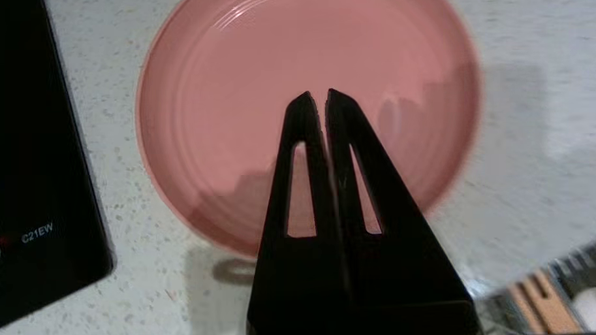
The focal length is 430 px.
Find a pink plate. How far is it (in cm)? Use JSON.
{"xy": [315, 18], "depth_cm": 27.6}
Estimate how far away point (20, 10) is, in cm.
30.9
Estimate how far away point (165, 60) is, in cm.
26.7
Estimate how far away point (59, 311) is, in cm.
24.9
